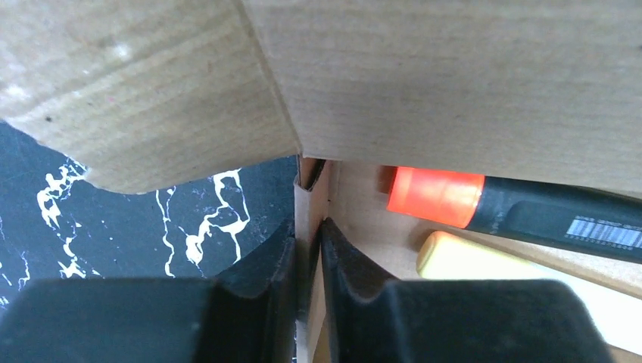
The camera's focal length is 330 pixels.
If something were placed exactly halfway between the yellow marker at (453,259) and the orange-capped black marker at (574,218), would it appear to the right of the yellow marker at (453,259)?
Yes.
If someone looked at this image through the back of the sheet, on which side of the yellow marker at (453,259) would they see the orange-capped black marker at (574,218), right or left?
Left.
